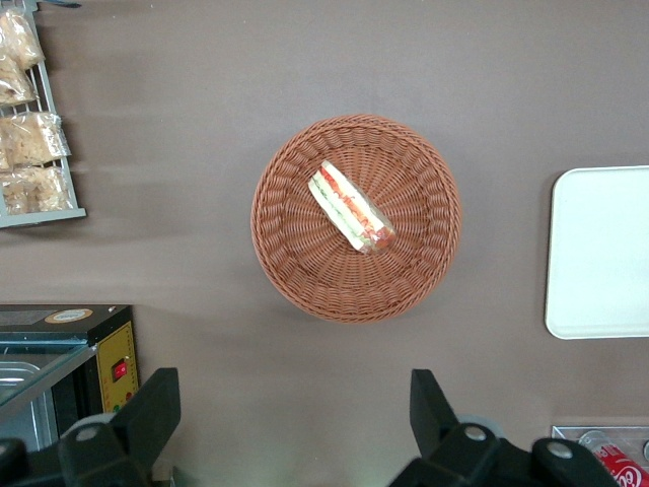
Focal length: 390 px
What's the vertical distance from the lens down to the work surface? 23.9 in.
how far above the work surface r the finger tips 17.9 in.
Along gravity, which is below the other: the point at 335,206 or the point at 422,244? The point at 422,244.
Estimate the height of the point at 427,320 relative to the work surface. 0.0 in.
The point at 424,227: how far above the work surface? 0.7 in.
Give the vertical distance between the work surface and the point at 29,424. 6.2 in.
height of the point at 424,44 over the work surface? 0.0 in.
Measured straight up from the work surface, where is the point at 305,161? 0.8 in.
